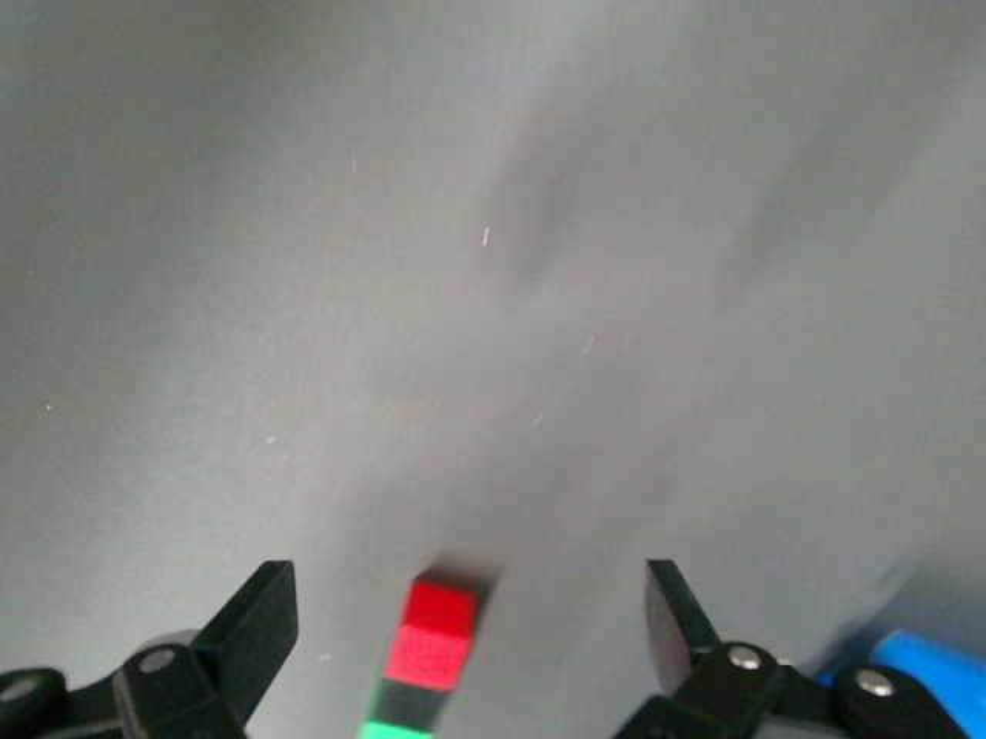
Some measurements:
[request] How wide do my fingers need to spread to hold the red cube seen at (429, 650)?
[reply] 1.5 in
